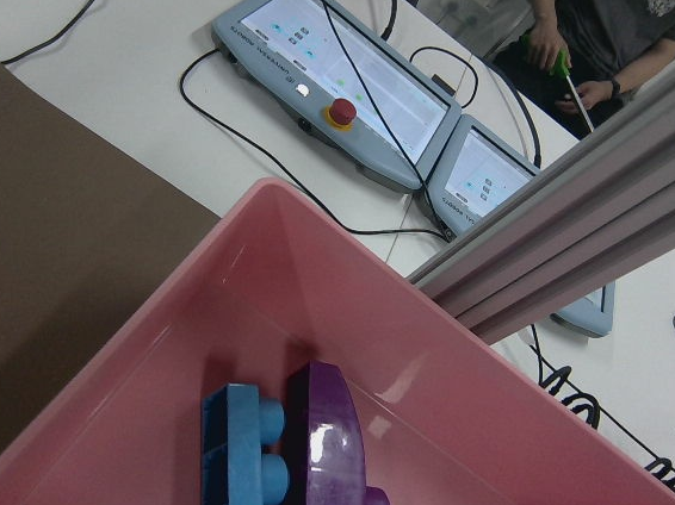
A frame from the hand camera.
What's the camera's distance to the spot at pixel column 651, row 100? A rough figure will do.
Answer: 226 mm.
what is distance of the spot at pixel column 578, row 38 to the camera
A rough figure will do.
Answer: 1707 mm.
Please tell me the depth of the spot at pixel column 394, row 504 as seen from the camera. A rough figure will do.
Answer: 343 mm.
Tell me the distance between the camera and the spot at pixel column 464, row 390. A rough figure will do.
Answer: 334 mm.
how much further is the spot at pixel column 372, row 1 than the spot at pixel column 203, row 423 from the cam
A rough figure will do.
Answer: 579 mm.
What's the distance to the spot at pixel column 249, row 16 from the camera position? A rough figure will do.
Answer: 655 mm.
distance from the spot at pixel column 203, row 423 to the spot at pixel column 578, row 38? A rough figure will do.
Answer: 1787 mm.
